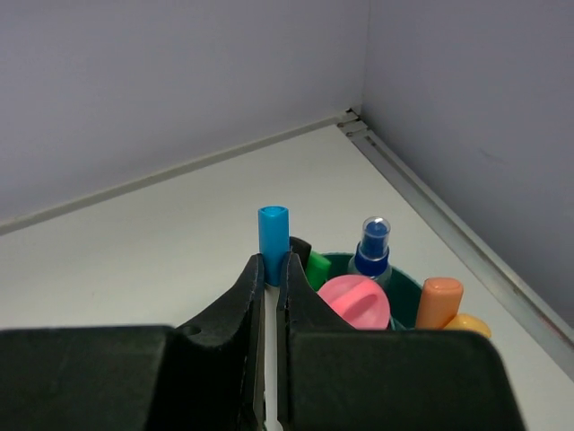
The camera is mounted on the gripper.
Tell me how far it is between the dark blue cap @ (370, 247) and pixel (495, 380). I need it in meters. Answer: ~0.201 meters
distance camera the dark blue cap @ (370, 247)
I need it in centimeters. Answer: ~22.8 centimeters
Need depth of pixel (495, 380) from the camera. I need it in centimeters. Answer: ~3.1 centimeters
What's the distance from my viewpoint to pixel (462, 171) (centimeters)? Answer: ~43.4 centimeters
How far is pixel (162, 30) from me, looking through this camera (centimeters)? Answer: ~40.8 centimeters
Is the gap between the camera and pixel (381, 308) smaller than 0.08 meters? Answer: No
